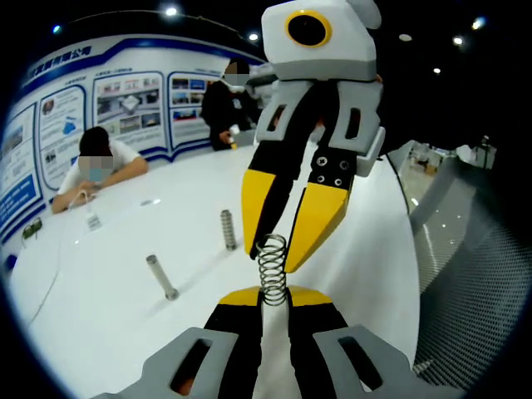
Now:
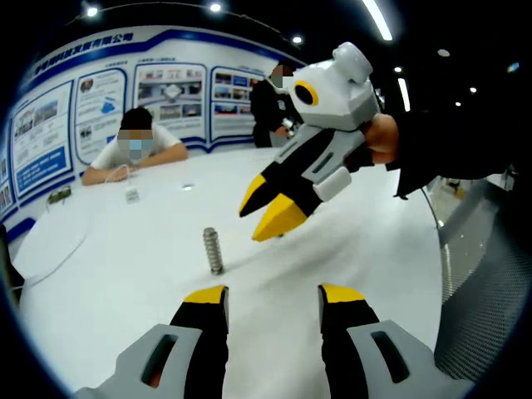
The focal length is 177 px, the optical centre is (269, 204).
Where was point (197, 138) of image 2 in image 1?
[158, 148]
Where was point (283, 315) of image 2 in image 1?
hidden
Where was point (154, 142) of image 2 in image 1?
[114, 159]
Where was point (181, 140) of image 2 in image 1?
[141, 153]
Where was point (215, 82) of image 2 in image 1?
[172, 88]
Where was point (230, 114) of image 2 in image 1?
[189, 119]
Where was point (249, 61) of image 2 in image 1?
[205, 62]
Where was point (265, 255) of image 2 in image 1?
[217, 273]
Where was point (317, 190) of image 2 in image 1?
moved
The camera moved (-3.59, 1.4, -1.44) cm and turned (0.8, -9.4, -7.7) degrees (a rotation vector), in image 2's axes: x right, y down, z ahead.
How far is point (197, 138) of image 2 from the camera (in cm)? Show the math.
In image 1: (158, 148)
Lens distortion: too large to triangulate
Estimated depth ~ 203.1 cm
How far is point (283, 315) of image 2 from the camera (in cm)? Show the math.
In image 1: hidden, so can't triangulate
Estimated depth ~ 13.9 cm
